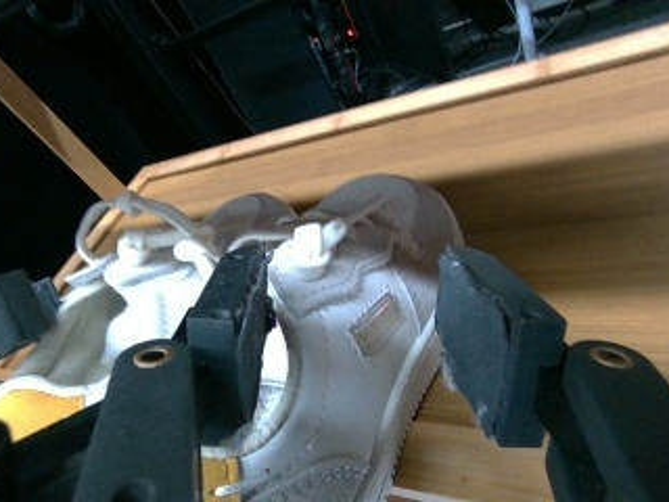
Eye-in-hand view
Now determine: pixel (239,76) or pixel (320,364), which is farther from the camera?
pixel (239,76)

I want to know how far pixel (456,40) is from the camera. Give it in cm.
187.1

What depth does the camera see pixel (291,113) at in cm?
172.4

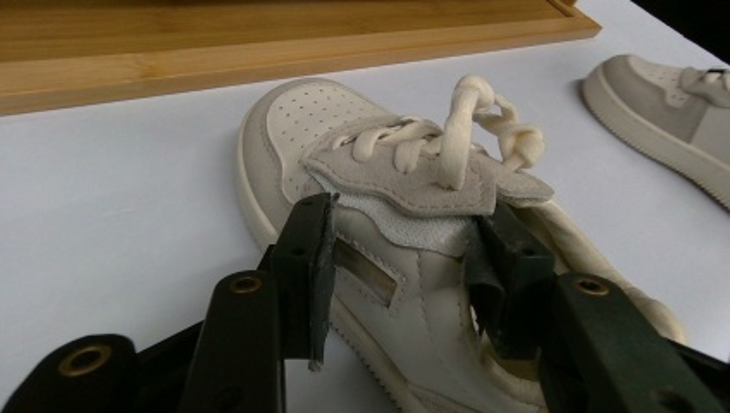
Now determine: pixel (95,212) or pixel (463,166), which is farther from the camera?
pixel (95,212)

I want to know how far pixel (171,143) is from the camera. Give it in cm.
16.2

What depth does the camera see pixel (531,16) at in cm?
33.4

